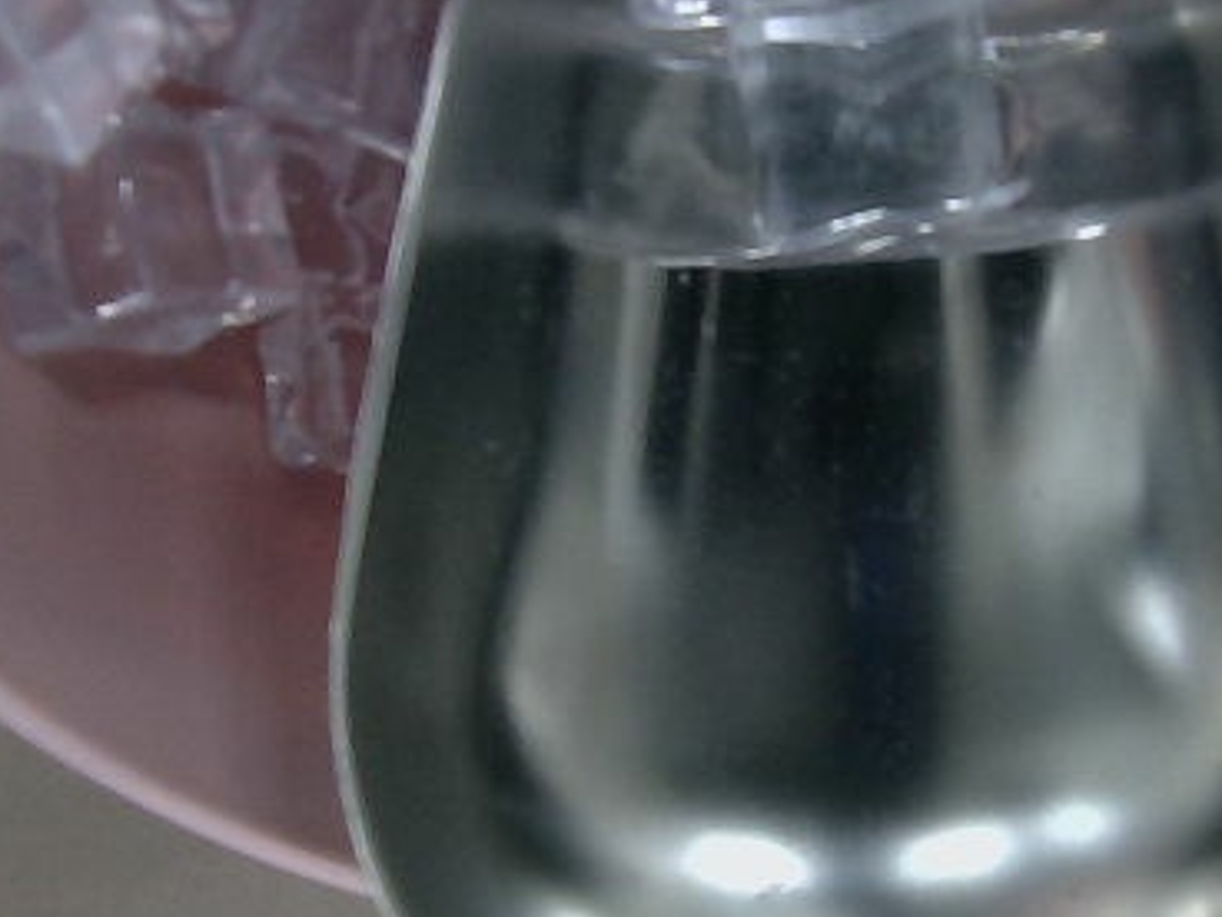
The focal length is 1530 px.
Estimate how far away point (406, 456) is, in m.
0.14
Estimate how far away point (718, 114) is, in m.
0.15
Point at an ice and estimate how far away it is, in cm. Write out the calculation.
Position in the image: (151, 247)
Edge pixels: (116, 132), (161, 354)
Span in the image = sqrt((161 - 116)^2 + (354 - 132)^2) = 227 px
True span ≈ 2.2 cm
Distance = focal length * true span / span in the image = 1530 * 2.2 / 227 = 14.8 cm
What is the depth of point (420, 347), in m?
0.14
